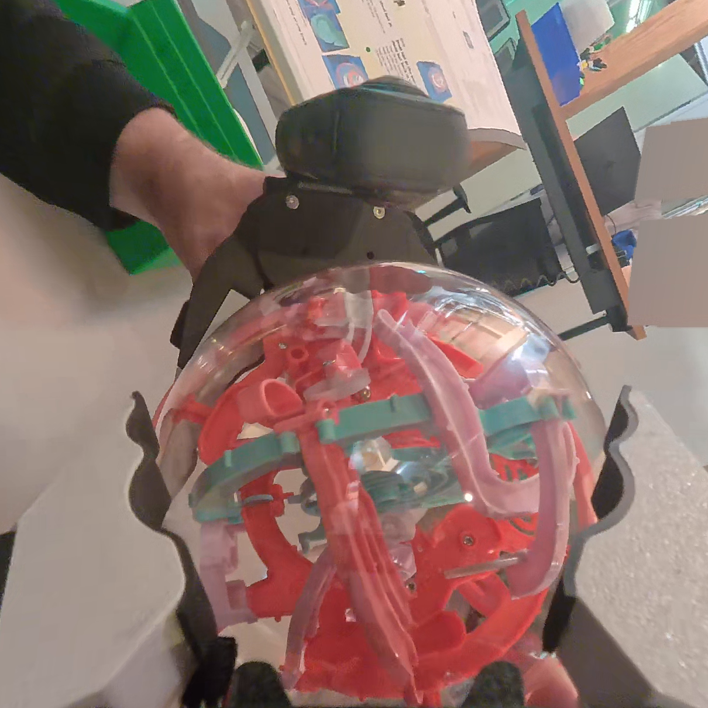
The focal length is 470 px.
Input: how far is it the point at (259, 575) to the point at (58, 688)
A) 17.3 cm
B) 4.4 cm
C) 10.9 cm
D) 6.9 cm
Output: D) 6.9 cm
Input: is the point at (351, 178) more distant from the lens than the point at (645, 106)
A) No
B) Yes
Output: A) No
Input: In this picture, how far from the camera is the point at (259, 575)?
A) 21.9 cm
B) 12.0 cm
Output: B) 12.0 cm
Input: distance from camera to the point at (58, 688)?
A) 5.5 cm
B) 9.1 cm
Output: A) 5.5 cm
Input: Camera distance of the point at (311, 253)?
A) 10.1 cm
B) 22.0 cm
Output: B) 22.0 cm
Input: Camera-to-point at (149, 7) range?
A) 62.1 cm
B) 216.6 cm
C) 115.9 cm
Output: A) 62.1 cm
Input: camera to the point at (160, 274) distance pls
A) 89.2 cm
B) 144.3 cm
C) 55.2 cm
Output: C) 55.2 cm
